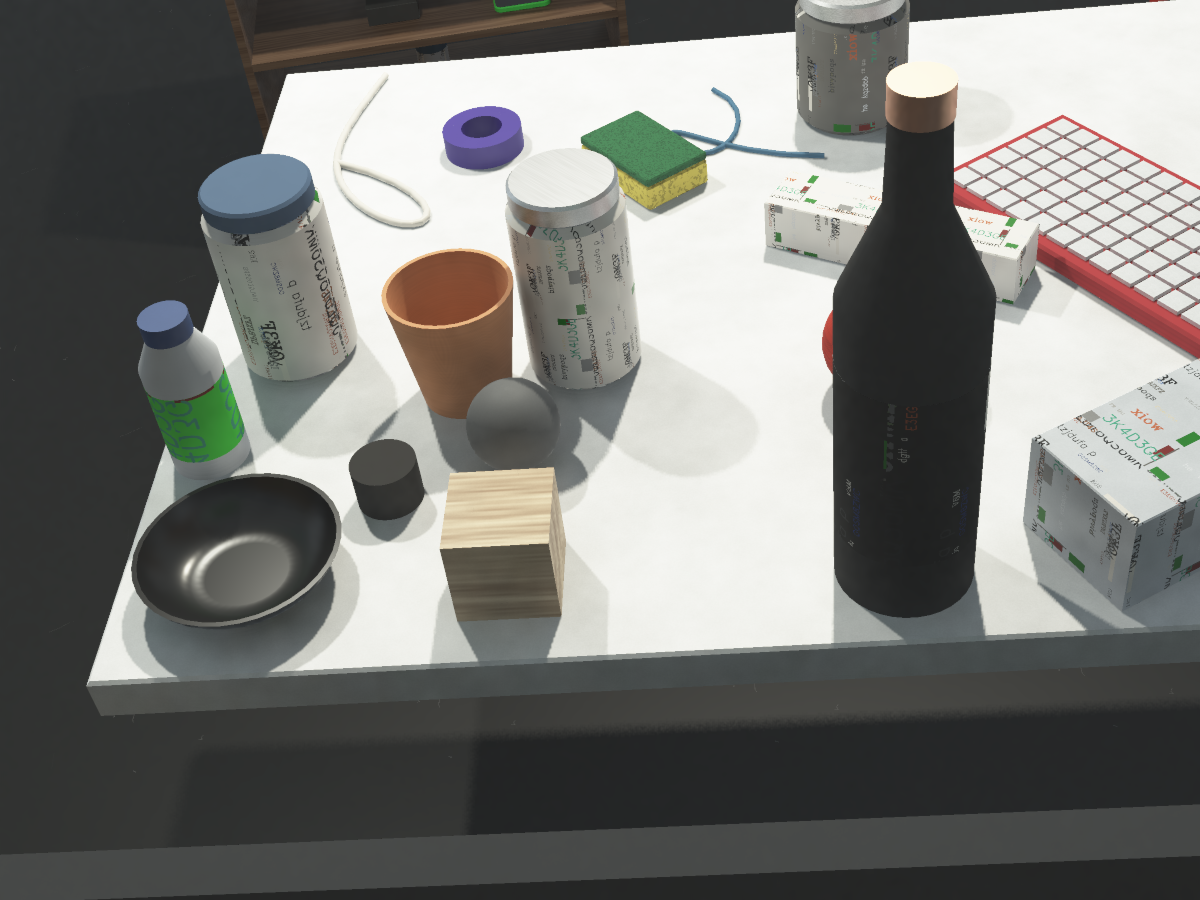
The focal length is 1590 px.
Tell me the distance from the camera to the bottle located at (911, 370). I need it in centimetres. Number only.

73.2

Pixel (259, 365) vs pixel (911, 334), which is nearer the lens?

pixel (911, 334)

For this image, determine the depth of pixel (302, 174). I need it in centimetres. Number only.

98.6

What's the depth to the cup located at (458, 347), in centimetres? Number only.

95.4

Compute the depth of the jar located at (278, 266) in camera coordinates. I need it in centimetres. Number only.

98.2

